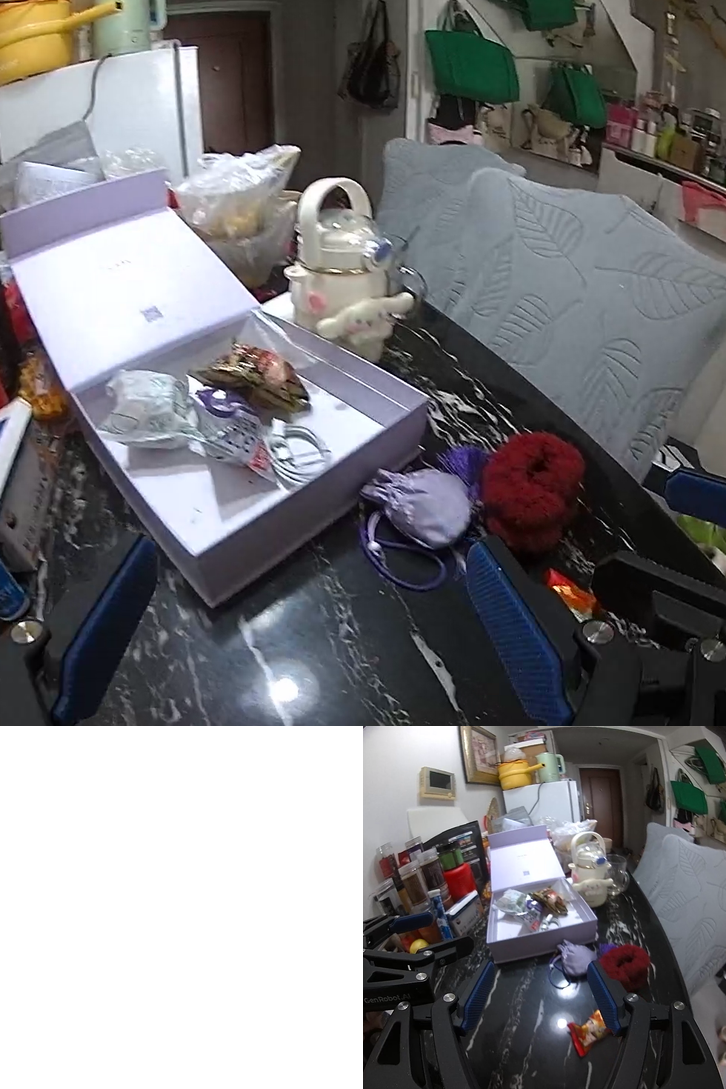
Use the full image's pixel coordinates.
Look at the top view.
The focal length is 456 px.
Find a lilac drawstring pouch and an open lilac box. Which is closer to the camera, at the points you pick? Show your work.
Lilac drawstring pouch: at (418, 506), depth ≈ 30.1 cm
Open lilac box: at (191, 506), depth ≈ 33.9 cm
Compare the depths: 30.1 < 33.9
Answer: lilac drawstring pouch
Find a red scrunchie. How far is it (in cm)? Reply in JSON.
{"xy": [533, 499], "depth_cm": 28.2}
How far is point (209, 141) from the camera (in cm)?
332.0
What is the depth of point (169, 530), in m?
0.26
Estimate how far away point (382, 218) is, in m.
1.05
